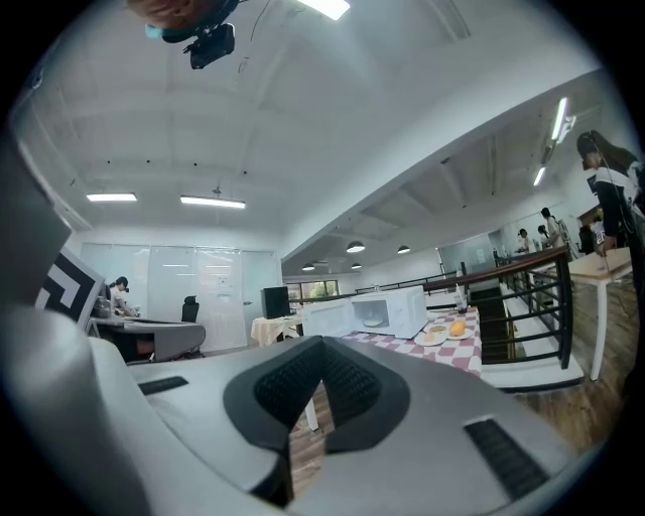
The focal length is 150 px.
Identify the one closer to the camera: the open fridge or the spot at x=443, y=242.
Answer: not found
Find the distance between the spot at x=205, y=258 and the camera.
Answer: roughly 10.2 feet
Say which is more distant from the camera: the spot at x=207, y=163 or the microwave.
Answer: the spot at x=207, y=163
